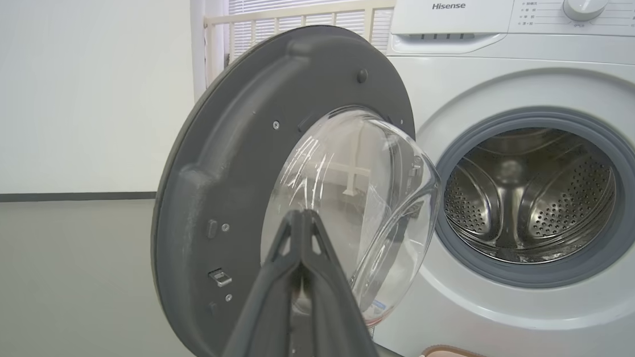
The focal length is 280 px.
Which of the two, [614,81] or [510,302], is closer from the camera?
[614,81]

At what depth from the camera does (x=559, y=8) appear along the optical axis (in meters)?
0.41

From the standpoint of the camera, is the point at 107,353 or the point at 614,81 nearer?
the point at 614,81

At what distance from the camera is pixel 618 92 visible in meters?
0.40

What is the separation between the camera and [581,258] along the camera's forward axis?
47.6 centimetres

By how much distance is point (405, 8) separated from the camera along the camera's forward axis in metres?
0.53

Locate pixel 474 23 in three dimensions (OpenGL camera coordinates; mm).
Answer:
(268, 265, -474)

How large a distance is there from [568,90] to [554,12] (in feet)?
0.40

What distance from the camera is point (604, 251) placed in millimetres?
456

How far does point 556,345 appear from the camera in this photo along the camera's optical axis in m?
0.50

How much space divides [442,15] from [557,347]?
654 millimetres

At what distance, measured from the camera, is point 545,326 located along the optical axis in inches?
19.88

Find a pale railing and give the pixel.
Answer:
[300, 11]

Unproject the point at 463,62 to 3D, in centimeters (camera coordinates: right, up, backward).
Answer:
(26.0, 20.6, -49.9)

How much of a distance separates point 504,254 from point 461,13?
46.9 cm

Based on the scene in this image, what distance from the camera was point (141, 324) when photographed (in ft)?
2.14

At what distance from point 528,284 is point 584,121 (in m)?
0.31
